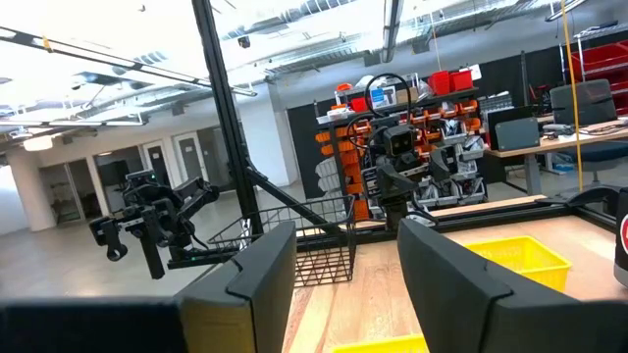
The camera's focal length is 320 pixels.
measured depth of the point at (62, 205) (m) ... 4.9
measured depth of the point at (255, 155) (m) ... 5.3
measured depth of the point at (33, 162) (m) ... 4.9
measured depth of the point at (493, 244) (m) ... 0.5
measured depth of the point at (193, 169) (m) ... 5.2
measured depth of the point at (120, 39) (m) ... 3.8
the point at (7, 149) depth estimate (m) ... 4.7
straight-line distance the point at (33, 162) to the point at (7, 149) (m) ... 0.4
